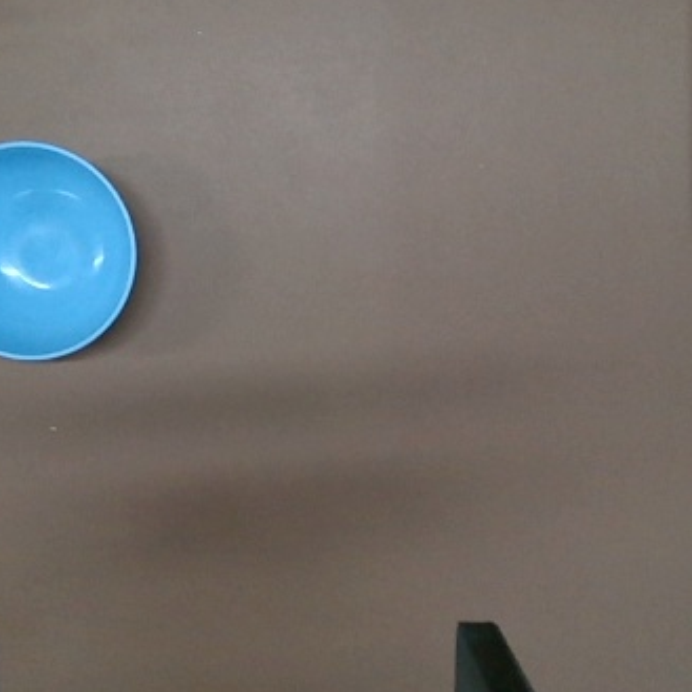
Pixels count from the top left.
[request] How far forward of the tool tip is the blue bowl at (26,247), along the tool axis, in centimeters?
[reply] 38.0 cm
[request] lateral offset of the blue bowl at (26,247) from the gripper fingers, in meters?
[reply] 0.156 m to the left
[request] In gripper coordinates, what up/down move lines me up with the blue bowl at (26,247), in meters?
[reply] 0.087 m up
